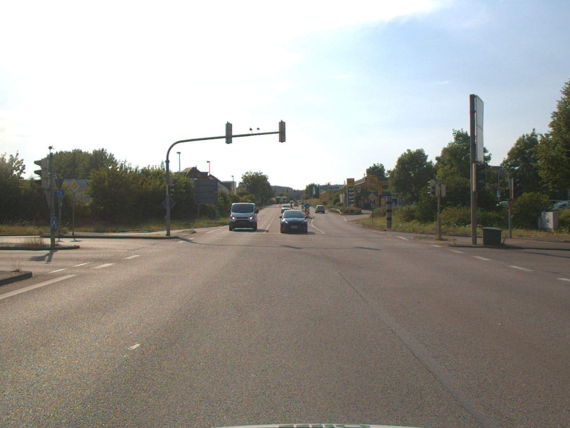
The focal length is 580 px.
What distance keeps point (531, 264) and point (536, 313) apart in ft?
29.2

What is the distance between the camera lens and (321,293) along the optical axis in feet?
35.9

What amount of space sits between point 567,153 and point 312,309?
26836mm

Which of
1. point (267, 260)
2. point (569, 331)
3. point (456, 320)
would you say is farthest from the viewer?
point (267, 260)

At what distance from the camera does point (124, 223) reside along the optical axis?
5068 cm

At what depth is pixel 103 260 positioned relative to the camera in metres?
17.7

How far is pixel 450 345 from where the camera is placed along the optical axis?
672cm

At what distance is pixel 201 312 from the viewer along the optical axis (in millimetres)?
8838

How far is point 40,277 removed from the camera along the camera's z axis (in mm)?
13406

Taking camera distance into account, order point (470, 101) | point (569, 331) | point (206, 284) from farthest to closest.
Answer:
point (470, 101) > point (206, 284) > point (569, 331)

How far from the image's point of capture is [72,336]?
713cm

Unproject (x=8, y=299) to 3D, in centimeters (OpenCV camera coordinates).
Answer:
(-484, 142, 1016)

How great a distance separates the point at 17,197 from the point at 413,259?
37196 mm

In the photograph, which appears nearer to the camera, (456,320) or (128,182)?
(456,320)

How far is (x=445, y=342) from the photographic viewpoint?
6743mm

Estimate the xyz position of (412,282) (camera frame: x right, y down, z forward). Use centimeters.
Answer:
(285, 145, 1280)

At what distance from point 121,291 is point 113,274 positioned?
3.23m

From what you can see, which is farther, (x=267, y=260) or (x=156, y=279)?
(x=267, y=260)

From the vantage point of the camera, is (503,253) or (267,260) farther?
(503,253)

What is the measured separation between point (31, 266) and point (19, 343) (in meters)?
10.4

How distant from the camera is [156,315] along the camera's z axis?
859 cm

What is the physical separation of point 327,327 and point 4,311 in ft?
16.5

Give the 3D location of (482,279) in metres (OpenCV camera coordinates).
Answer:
(4.63, 1.46, 13.45)
